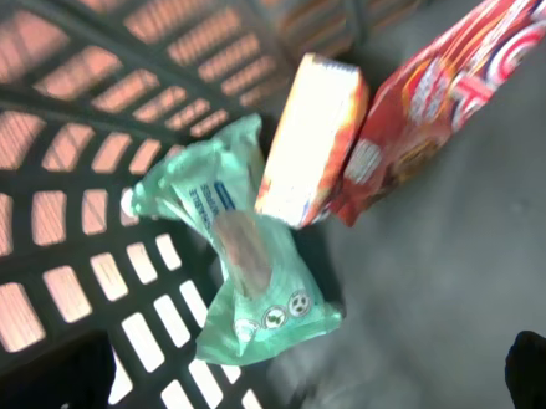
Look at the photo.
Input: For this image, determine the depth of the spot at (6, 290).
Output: 5.7in
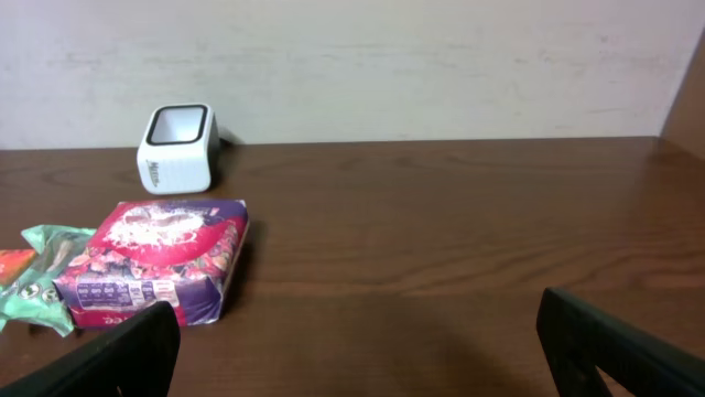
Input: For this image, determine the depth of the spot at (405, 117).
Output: 23.4in
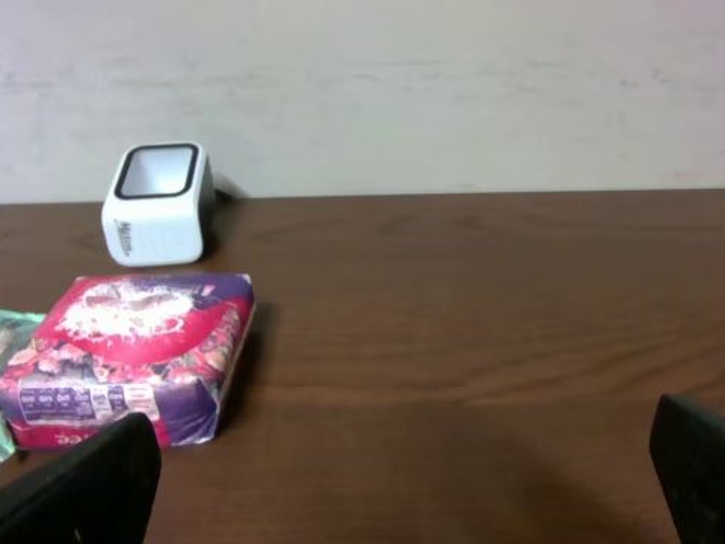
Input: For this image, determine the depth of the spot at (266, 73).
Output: 21.5in
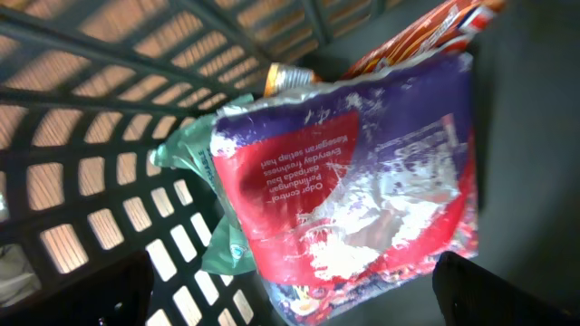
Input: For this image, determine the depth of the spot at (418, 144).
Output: 5.4in
